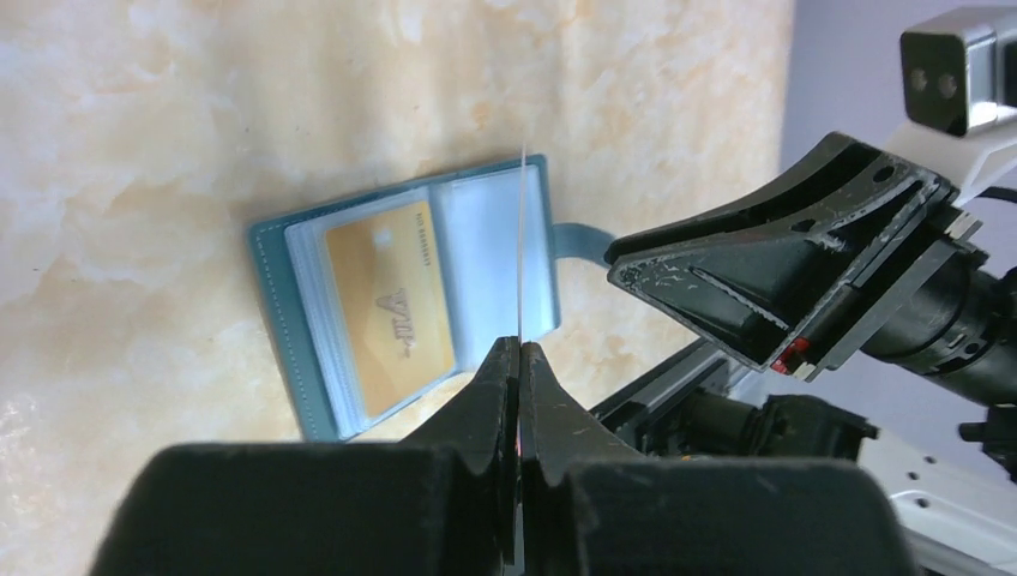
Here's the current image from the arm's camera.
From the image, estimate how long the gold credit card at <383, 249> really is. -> Looks like 8.5 cm.
